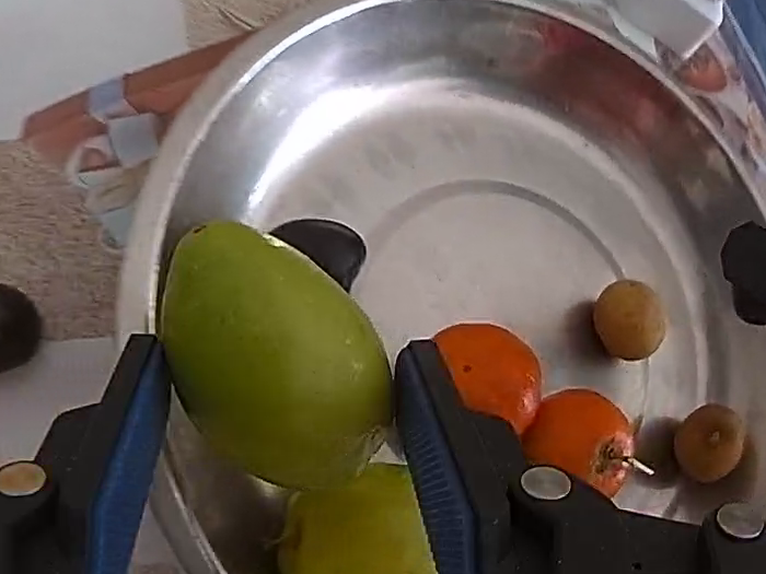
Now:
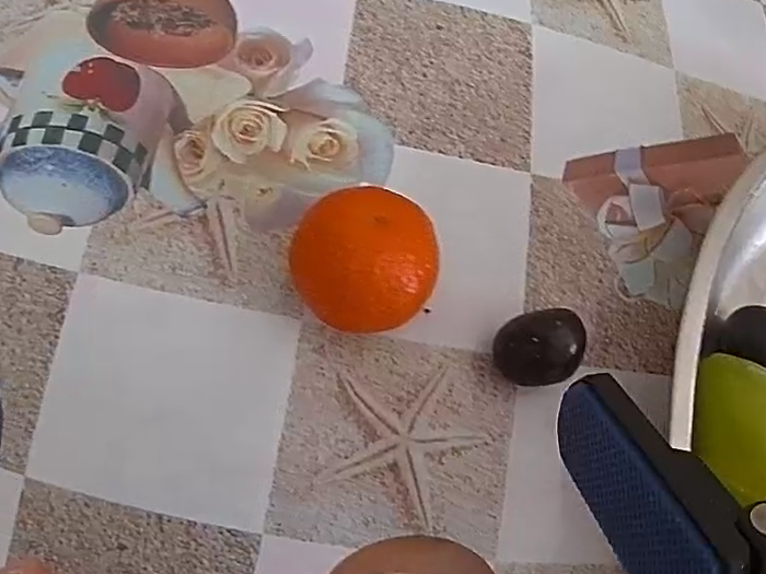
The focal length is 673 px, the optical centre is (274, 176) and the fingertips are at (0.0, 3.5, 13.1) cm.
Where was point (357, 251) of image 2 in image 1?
out of view
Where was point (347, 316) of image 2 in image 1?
out of view
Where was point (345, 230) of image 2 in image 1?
out of view
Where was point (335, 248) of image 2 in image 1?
out of view
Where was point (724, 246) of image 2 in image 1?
[195, 158]
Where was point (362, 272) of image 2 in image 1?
out of view
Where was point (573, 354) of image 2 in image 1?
[7, 330]
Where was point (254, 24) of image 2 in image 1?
out of view
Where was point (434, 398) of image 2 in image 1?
out of view
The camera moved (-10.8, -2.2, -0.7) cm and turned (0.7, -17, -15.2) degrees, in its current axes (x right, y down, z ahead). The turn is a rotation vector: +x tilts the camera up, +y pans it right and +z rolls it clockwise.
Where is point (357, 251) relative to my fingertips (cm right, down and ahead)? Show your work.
Match in image 1: out of view, so can't triangulate
Depth: about 16.5 cm
Right of the camera = (x - centre x) * depth / focal length = (357 - 274) * 16.5 / 673 = 2.0 cm
Down from the camera = (y - centre y) * depth / focal length = (251 - 176) * 16.5 / 673 = 1.8 cm
Offset = (right, down, depth) - fingertips = (2.0, 1.8, 16.5) - (0.0, 3.5, 13.1) = (2.0, -1.7, 3.4) cm
If I closed now, would that point be between the fingertips? no
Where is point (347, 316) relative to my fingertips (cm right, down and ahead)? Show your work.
Match in image 1: out of view, so can't triangulate
Depth: about 16.8 cm
Right of the camera = (x - centre x) * depth / focal length = (347 - 274) * 16.8 / 673 = 1.8 cm
Down from the camera = (y - centre y) * depth / focal length = (316 - 176) * 16.8 / 673 = 3.5 cm
Offset = (right, down, depth) - fingertips = (1.8, 3.5, 16.8) - (0.0, 3.5, 13.1) = (1.8, 0.0, 3.7) cm
If I closed now, would that point be between the fingertips? no
